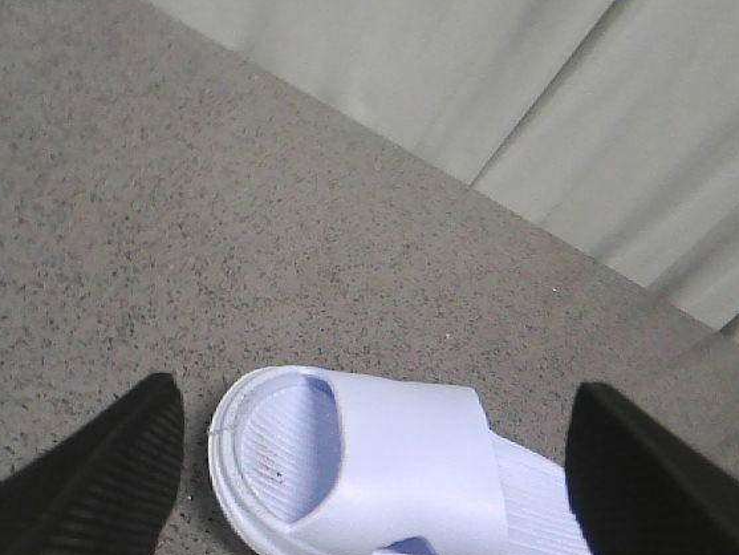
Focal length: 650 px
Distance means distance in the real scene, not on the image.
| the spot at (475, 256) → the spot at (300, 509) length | 326 millimetres. |
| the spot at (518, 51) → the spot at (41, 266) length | 422 millimetres. |
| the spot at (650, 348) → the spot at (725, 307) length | 199 millimetres. |
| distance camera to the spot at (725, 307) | 772 millimetres. |
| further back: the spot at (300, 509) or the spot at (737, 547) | The spot at (300, 509). |
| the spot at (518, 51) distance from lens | 558 millimetres. |
